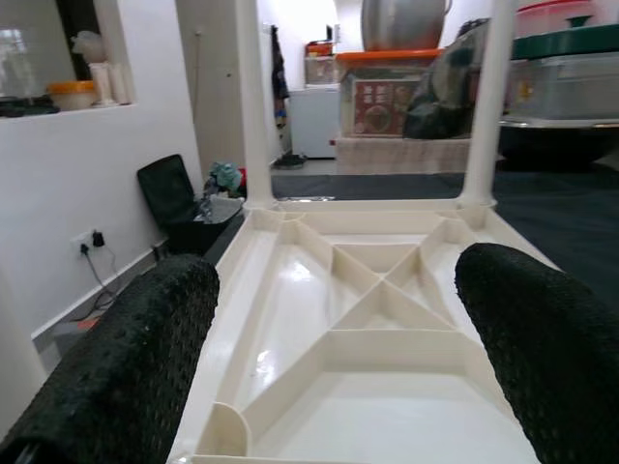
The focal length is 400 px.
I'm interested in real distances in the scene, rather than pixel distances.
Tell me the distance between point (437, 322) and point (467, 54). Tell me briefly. About 1128 mm apart.
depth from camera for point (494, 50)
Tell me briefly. Approximately 485 mm.
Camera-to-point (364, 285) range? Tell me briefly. 381 mm from the camera.
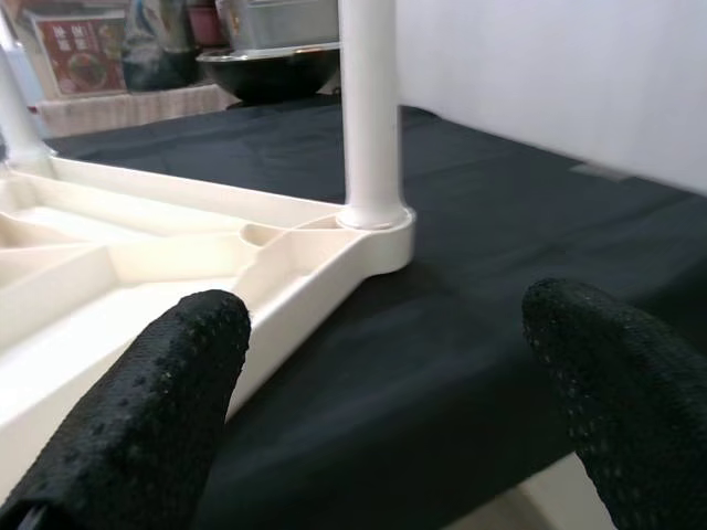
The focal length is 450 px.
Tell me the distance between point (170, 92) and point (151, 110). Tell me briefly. About 70 mm apart.
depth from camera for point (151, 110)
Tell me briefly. Approximately 1190 mm.
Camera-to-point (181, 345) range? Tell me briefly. 72 mm from the camera.
